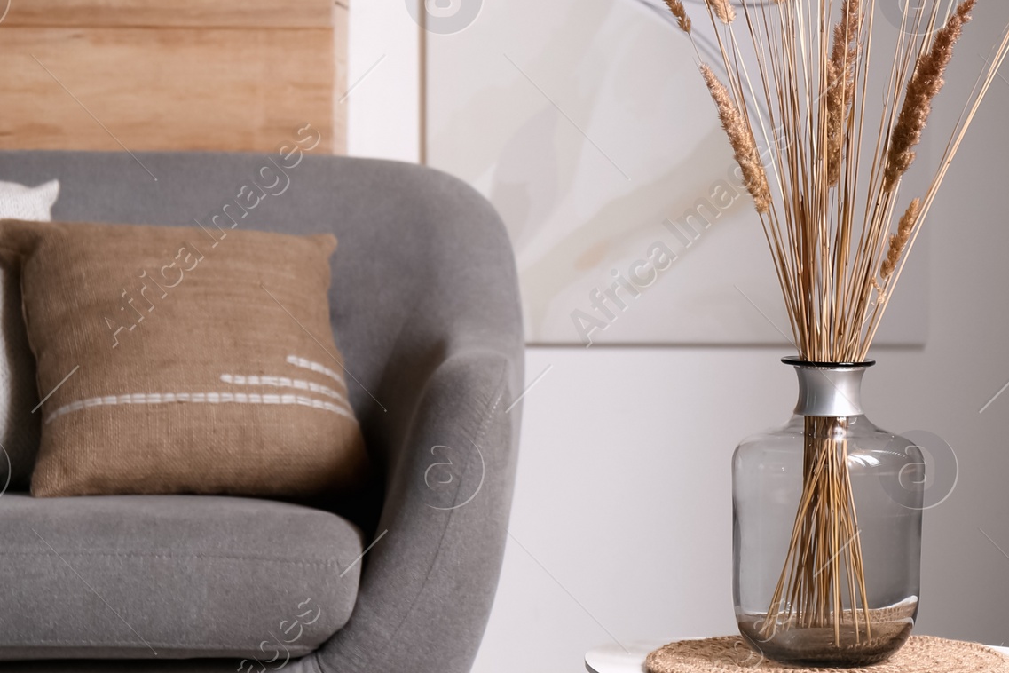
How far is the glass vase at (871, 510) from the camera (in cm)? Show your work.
Edge pixels: (835, 363), (819, 663)
Physical span ≈ 26.0 cm
Span in the image = √((835 − 819)² + (663 − 363)²) = 300 px
Focal length ≈ 1730 px
Depth = focal length × physical span / span in the image = 1730 × 26.0 / 300 = 149.9 cm
